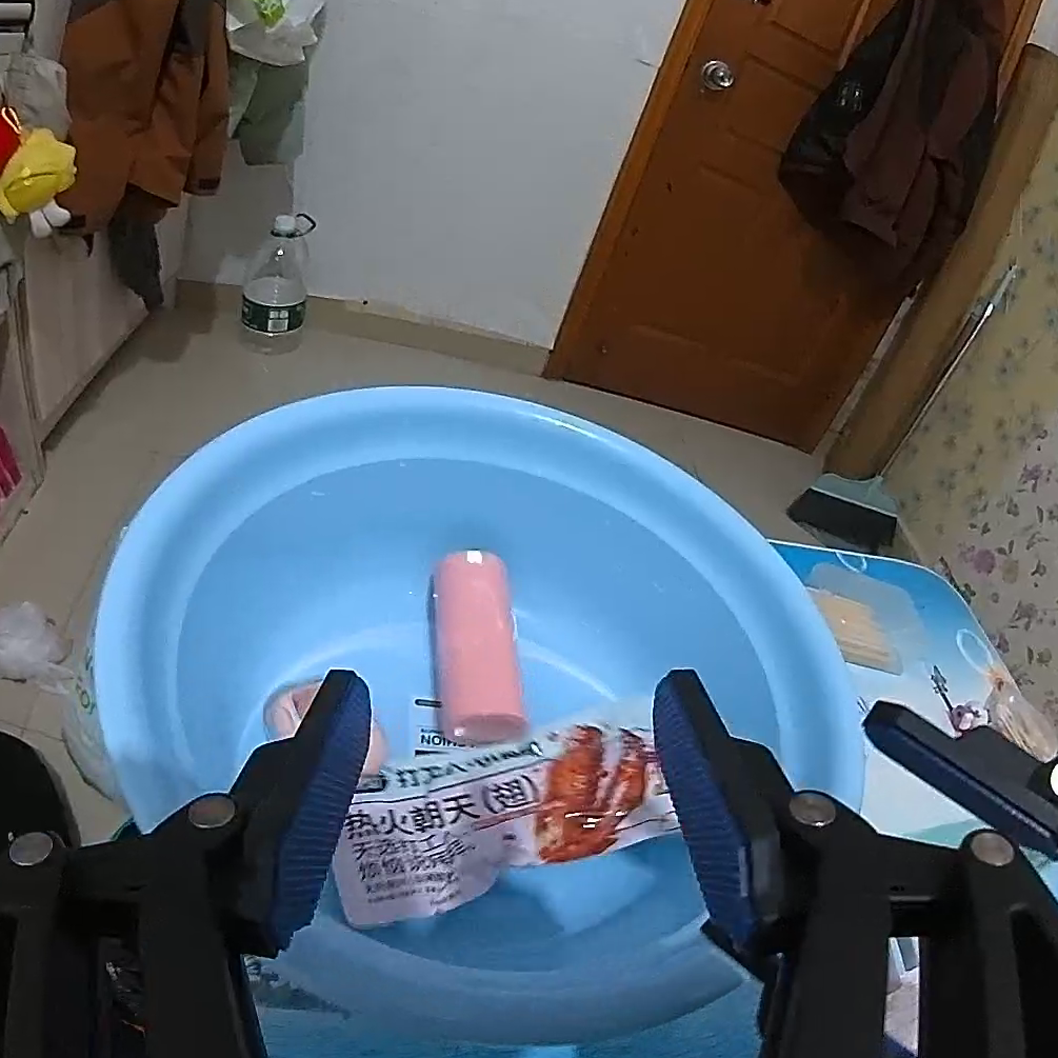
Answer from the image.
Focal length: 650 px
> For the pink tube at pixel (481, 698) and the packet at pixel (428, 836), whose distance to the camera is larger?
the pink tube
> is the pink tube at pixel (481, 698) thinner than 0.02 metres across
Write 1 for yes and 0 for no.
0
